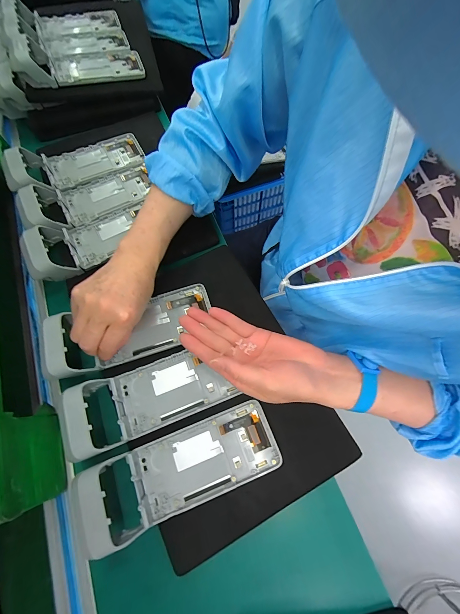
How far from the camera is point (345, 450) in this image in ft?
1.092

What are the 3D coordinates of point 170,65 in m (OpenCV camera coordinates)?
(-0.182, -0.735, 0.821)

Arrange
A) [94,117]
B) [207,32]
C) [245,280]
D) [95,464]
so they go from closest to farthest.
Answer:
[95,464] < [245,280] < [94,117] < [207,32]

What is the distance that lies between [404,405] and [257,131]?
0.393 metres

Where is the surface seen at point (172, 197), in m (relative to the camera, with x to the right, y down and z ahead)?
(-0.077, -0.145, 0.359)

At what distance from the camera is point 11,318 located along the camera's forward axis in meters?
0.475

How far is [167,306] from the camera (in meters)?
0.389

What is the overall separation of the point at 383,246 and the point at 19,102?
0.636m

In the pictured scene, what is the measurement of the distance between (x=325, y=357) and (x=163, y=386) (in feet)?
0.673

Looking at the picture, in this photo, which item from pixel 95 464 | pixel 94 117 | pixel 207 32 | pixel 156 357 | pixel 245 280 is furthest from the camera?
pixel 207 32

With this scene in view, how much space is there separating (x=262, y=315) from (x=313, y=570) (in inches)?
12.43

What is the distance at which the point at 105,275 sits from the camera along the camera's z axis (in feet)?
1.061

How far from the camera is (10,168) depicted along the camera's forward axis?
0.407m

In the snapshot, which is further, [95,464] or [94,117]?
[94,117]

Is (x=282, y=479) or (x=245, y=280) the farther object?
(x=245, y=280)

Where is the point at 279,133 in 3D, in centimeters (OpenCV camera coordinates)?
(6.6, -22.9, 35.7)

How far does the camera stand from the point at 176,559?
0.951 ft

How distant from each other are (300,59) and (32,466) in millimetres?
477

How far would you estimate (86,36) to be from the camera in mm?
526

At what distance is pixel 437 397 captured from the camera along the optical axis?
0.303 meters

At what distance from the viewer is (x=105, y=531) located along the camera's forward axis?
26.3 cm

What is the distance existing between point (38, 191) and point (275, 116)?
38.0cm

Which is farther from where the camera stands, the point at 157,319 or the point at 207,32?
the point at 207,32
